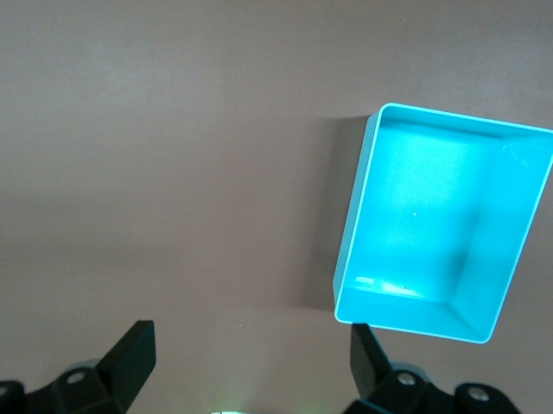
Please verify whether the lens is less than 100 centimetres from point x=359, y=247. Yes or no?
Yes.
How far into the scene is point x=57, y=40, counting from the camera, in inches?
~20.0 inches.
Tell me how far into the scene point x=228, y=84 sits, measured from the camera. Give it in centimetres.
~51.6 centimetres.
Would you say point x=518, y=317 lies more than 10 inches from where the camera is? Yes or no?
Yes.
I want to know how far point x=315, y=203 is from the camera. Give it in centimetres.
~55.7 centimetres.
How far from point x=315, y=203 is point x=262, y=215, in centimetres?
~9.2 centimetres.
